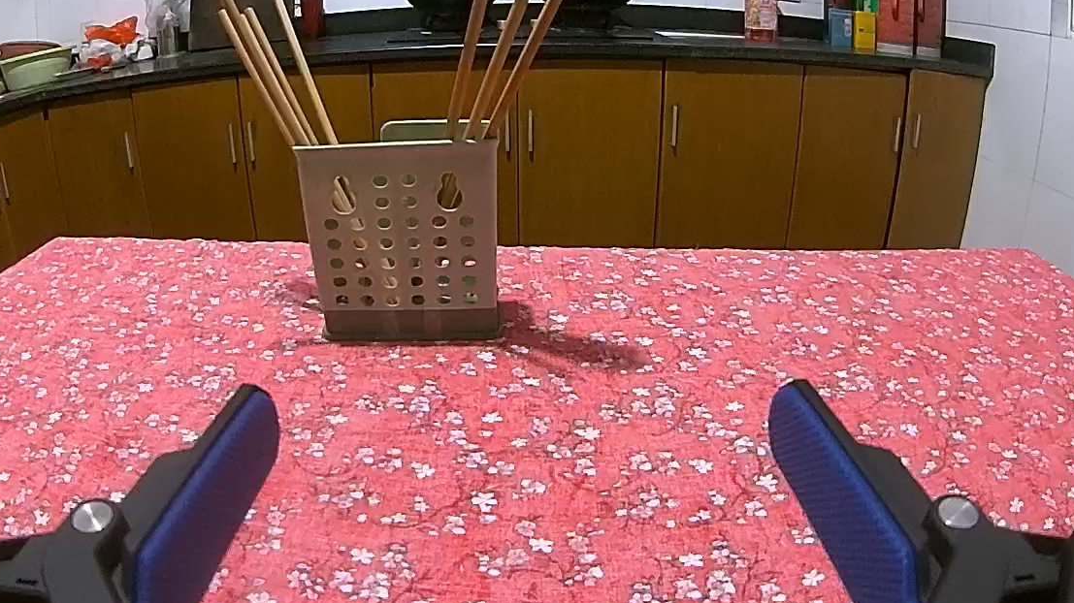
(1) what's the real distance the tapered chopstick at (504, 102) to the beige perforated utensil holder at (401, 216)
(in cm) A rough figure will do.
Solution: 10
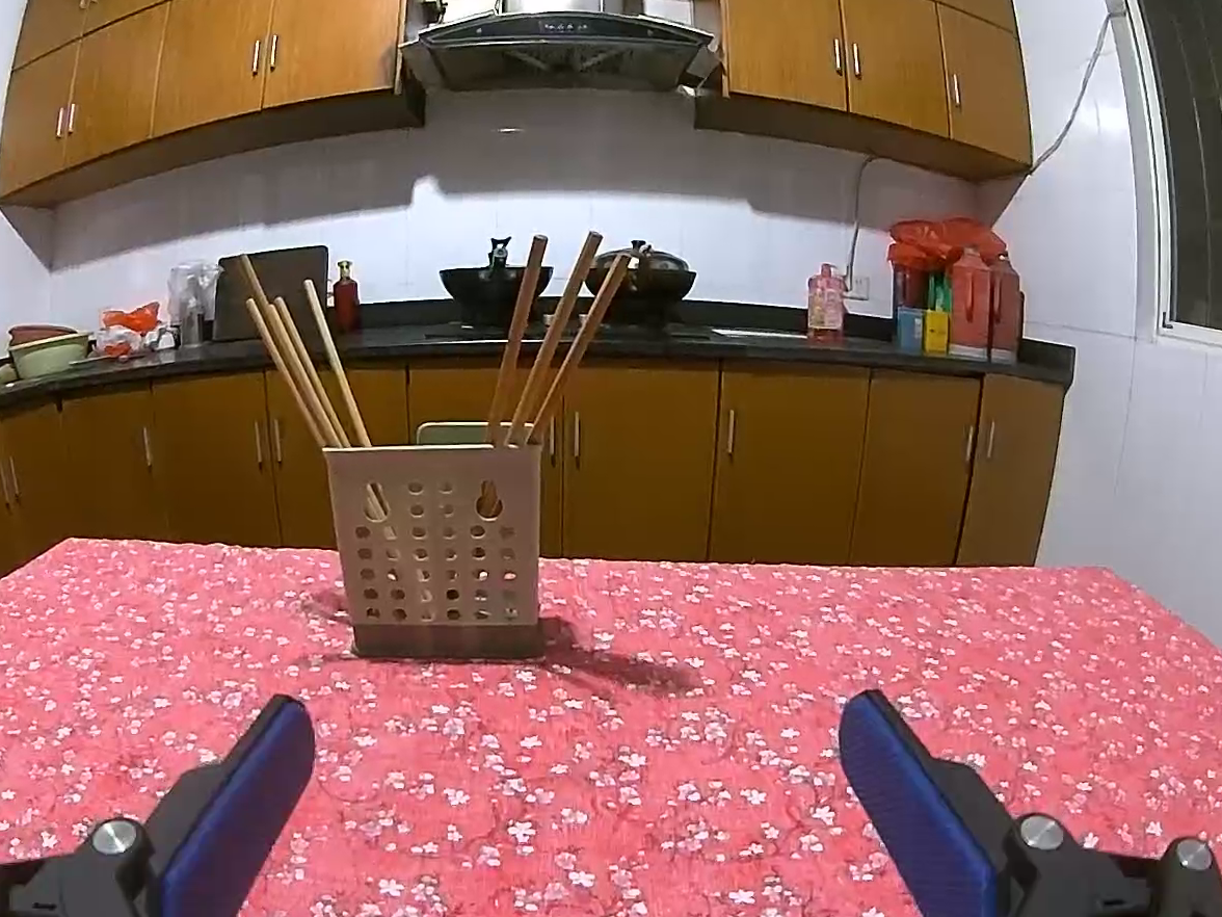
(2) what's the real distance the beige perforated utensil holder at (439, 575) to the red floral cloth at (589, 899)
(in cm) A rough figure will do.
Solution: 22
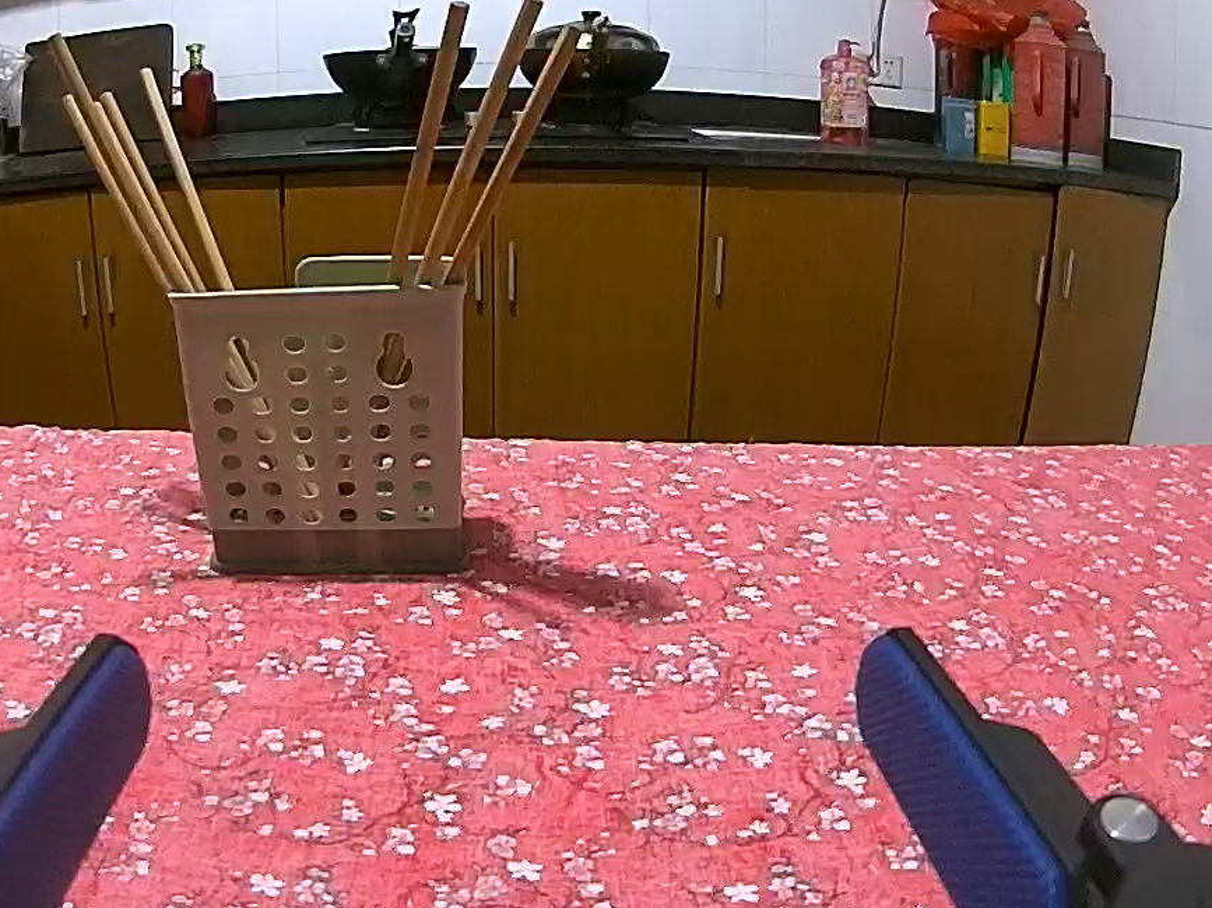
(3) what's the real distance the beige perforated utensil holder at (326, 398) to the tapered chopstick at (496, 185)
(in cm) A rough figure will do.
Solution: 12
